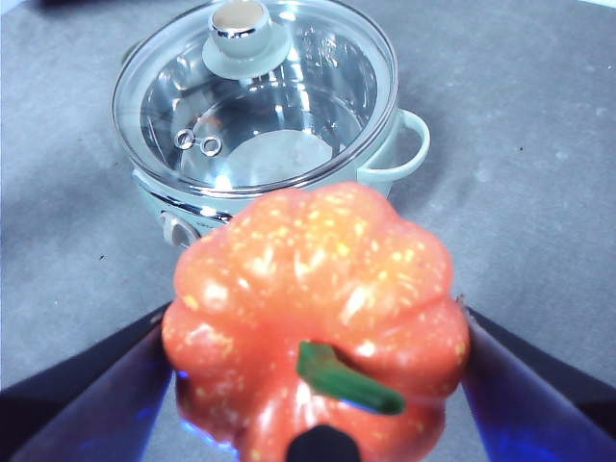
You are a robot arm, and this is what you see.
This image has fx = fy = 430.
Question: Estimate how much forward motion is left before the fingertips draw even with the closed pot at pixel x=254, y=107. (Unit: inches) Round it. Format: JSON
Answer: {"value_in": 16}

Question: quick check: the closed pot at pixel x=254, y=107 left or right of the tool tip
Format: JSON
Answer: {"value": "left"}

